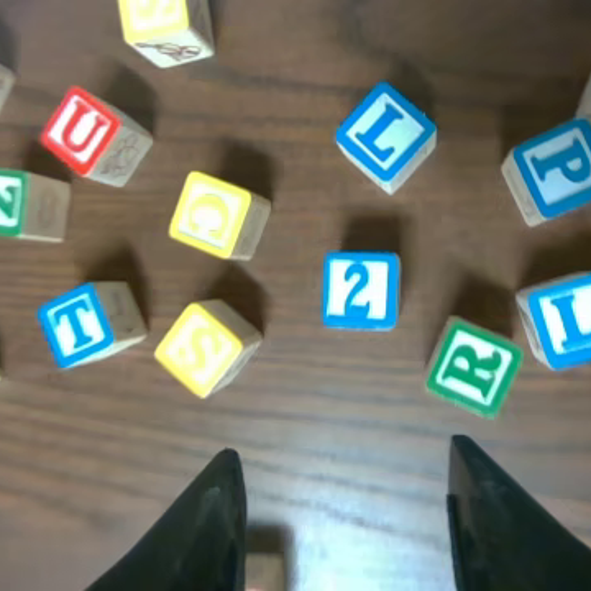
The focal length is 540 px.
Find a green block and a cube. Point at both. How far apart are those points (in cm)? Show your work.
Green block: pixel (476, 360), depth: about 20.5 cm
Cube: pixel (568, 306), depth: about 19.9 cm
Offset across the image: about 3.9 cm
Depth offset = 20.5 - 19.9 = 0.6 cm
Straight-line distance = sqrt(offset across the image^2 + depth offset^2) = sqrt(3.9^2 + 0.6^2) = 3.9 cm
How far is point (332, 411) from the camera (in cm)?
24.7
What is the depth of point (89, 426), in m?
0.270
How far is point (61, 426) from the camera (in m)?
0.272
